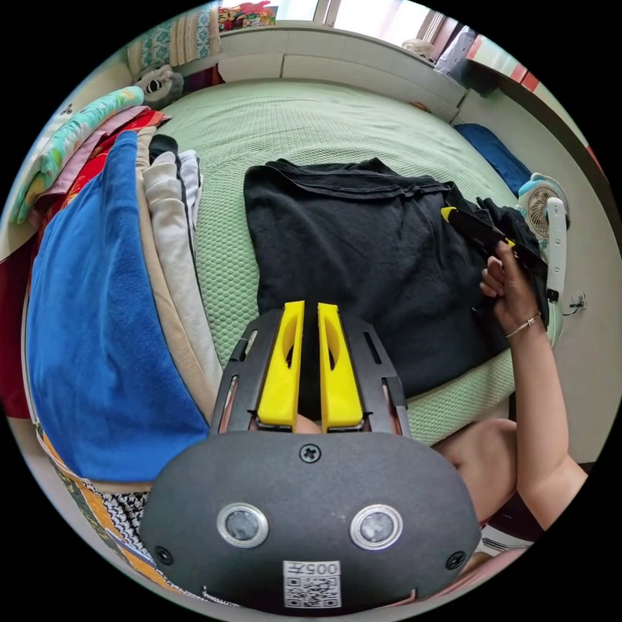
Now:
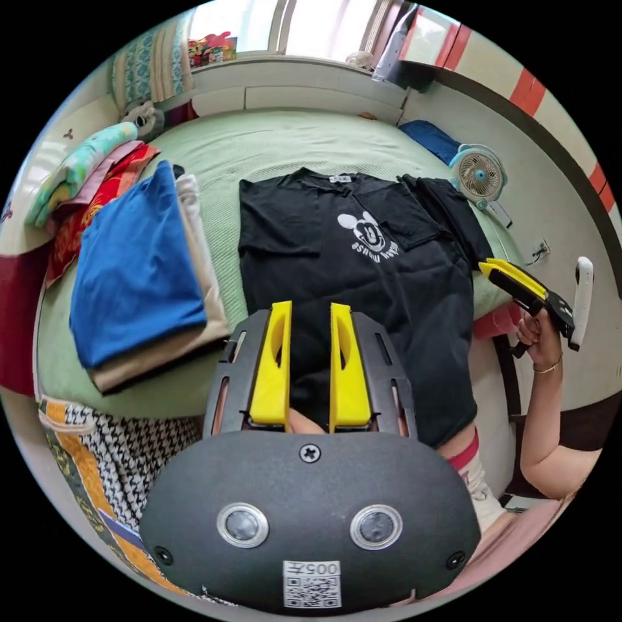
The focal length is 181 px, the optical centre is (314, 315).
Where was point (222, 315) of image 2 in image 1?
hidden
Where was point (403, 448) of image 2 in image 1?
on the gripper
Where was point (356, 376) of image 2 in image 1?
moved
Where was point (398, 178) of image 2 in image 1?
[479, 201]
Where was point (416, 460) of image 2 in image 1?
on the gripper
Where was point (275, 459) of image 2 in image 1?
on the gripper
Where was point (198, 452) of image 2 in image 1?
on the gripper
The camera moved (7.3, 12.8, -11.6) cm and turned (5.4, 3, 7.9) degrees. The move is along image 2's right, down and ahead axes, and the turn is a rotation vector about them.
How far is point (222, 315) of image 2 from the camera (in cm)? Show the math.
Match in image 1: hidden, so can't triangulate
Depth ≈ 22.2 cm
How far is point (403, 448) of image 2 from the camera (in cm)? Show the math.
Match in image 1: it moves with the camera, so can't triangulate
Depth ≈ 4.6 cm
